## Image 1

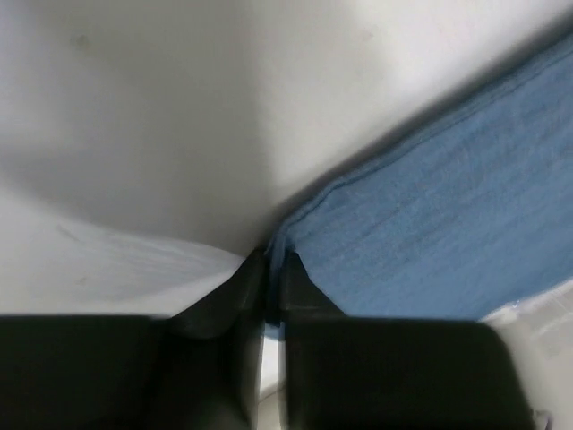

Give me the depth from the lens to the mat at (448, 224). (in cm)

17.6 cm.

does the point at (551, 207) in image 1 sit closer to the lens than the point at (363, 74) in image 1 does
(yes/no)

No.

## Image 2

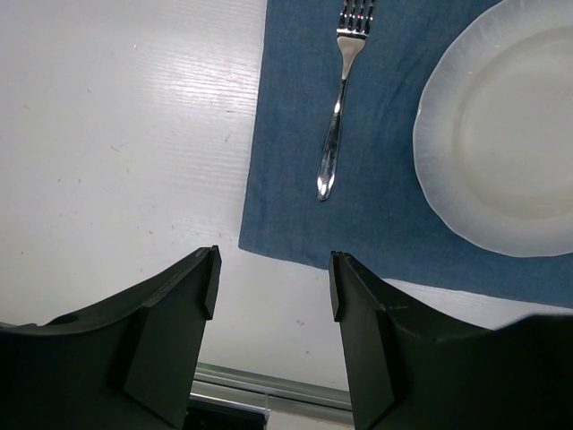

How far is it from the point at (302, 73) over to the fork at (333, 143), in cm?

6.7 cm.

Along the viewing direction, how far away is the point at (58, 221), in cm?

38.4 cm.

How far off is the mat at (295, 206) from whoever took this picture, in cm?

34.1 cm.

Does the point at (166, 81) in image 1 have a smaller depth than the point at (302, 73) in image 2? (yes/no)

Yes.

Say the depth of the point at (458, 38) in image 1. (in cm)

9.7 cm.

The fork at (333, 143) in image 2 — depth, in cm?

32.1 cm.

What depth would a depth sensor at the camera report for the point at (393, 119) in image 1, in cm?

11.3 cm.

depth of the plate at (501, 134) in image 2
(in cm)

29.7 cm.

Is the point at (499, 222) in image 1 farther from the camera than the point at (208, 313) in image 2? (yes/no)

Yes.

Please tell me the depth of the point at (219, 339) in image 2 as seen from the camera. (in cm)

41.2 cm.

